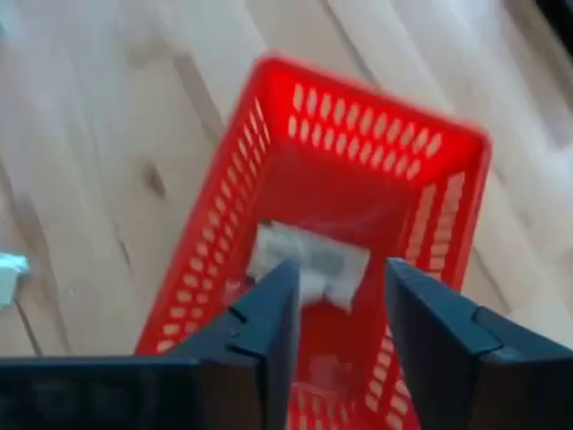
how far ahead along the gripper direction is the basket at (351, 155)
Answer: about 12 cm
